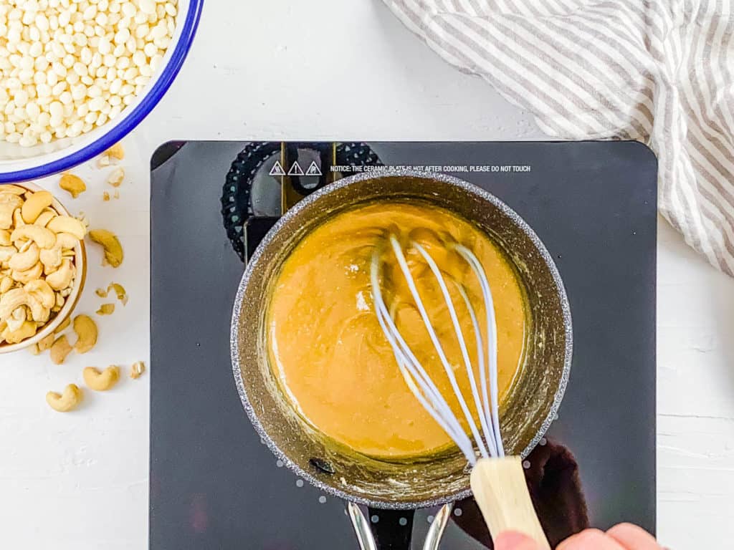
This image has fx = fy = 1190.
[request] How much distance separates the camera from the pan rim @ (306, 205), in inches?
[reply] about 25.0 in
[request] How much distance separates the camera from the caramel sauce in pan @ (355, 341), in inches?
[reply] about 26.5 in
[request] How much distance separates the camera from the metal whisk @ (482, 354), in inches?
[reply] about 25.8 in
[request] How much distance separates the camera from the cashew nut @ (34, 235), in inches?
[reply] about 25.4 in
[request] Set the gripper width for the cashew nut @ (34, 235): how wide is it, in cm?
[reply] about 1.2 cm
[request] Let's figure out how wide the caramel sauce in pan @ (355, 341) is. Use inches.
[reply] about 5.7 in
